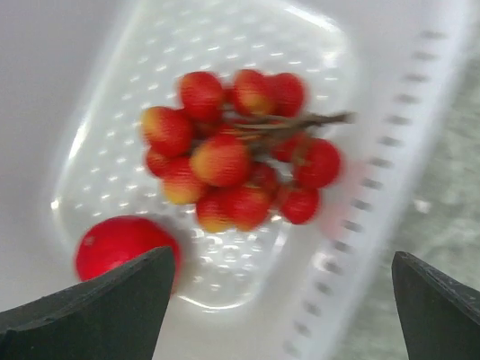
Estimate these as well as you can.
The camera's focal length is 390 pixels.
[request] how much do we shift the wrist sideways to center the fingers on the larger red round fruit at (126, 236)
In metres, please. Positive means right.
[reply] -0.117
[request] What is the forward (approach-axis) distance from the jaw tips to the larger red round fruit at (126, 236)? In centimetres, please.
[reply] 7.9
